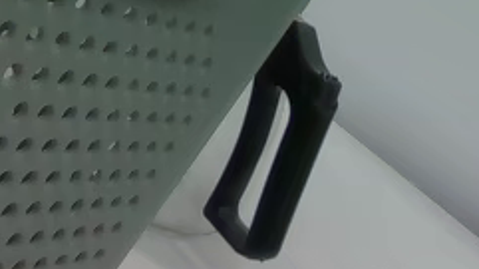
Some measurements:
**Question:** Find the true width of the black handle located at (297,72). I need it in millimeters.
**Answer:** roughly 38 mm

